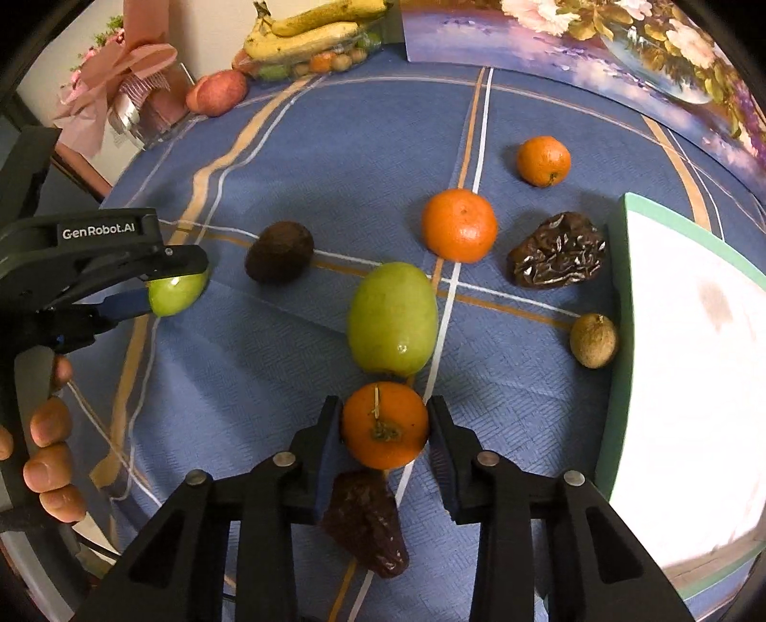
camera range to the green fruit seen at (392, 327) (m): 0.111
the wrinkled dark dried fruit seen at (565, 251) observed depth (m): 0.116
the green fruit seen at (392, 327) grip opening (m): 0.036
